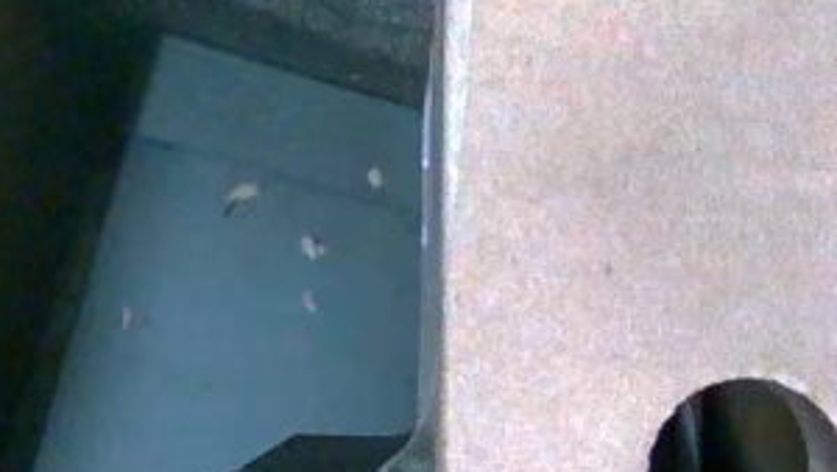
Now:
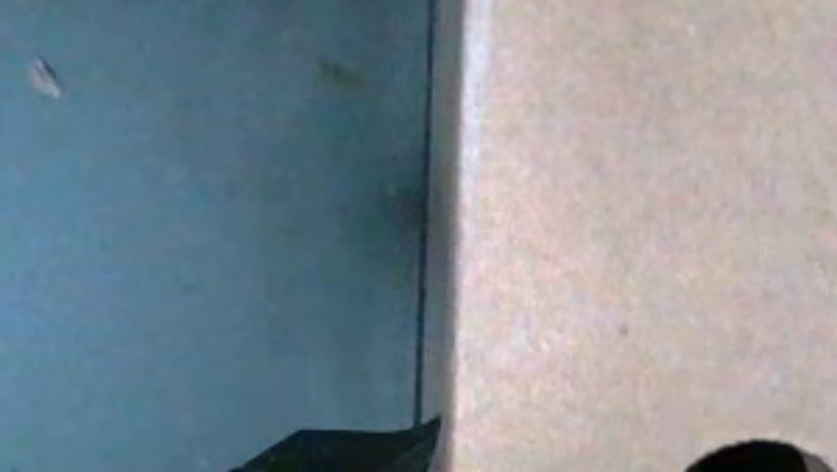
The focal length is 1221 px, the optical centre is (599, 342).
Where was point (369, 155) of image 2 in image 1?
hidden
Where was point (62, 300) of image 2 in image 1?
[279, 418]
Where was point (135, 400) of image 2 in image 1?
out of view
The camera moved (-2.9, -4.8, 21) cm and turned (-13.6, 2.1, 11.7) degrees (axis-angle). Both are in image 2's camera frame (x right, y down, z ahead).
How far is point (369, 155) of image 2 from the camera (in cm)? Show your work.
In image 1: hidden, so can't triangulate
Depth: about 27.8 cm
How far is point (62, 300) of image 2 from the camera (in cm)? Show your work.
In image 1: (279, 418)
Lens distortion: small
Corrected for the turn = (279, 418) rotated by (13.6, -2.1, -11.7) degrees = (221, 197)
Disparity in x = 221 - 62 = 159 px
Pixels from centre = 221 - 599 = -378 px
Depth = (focal length * move right - pixels from centre * move ahead) / disparity = (1221 * (-2.9) - (-378) * 21) / 159 = (-3540.9 - (-7938)) / 159 = 4397.1 / 159 = 27.7 cm
